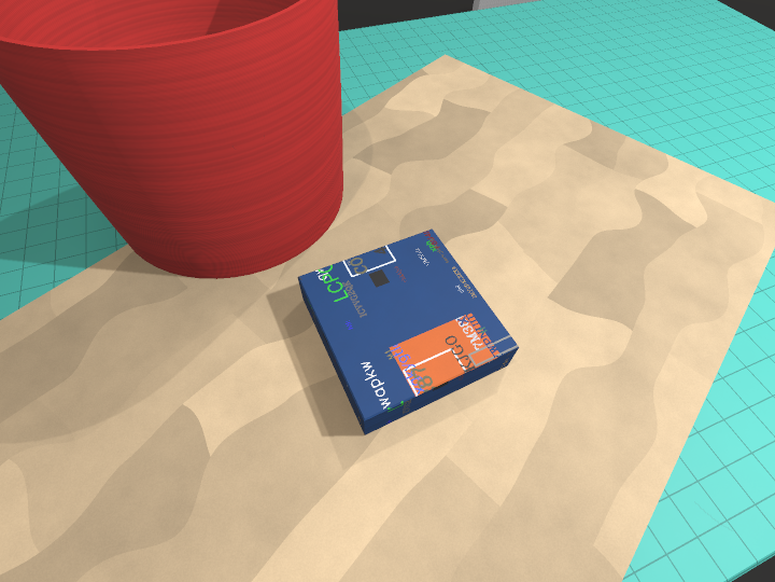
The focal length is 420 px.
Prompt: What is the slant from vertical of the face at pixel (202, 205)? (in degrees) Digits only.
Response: 2

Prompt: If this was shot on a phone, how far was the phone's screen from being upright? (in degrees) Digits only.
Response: 55

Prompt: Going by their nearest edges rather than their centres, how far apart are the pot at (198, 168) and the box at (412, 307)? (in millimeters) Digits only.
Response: 35

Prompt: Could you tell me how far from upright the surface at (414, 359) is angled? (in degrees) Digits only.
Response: 90

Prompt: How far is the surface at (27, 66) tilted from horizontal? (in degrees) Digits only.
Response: 89

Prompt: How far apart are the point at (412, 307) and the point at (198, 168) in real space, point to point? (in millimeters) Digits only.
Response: 142

